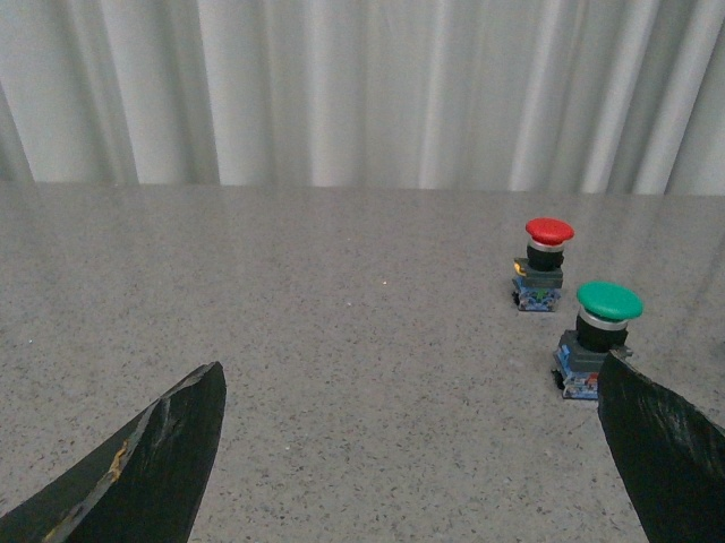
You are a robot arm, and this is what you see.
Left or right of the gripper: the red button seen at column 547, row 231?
Right

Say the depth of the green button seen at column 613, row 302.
0.268 m

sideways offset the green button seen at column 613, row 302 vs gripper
Right: 0.142 m

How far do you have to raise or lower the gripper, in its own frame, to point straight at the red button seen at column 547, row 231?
Down: 0.080 m

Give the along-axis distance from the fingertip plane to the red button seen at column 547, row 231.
0.257 m

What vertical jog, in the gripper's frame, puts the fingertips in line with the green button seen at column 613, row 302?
Down: 0.078 m

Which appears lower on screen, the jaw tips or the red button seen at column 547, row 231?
The jaw tips

